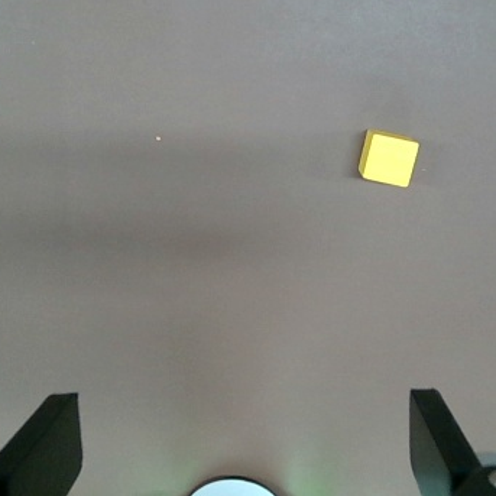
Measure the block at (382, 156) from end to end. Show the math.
Real span ≈ 5.6 cm
Opposite edges: (362, 152), (414, 164)
Span in the image = √((414 − 362)² + (164 − 152)²) = 53 px
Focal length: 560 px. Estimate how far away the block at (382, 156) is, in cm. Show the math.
Depth = focal length × real span / span in the image = 560 × 5.6 / 53 = 59.2 cm
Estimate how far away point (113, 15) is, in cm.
61.2
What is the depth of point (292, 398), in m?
0.71
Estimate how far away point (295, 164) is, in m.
0.65
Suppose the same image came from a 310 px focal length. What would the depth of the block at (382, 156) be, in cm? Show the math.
Depth = focal length × real span / span in the image = 310 × 5.6 / 53 = 32.8 cm
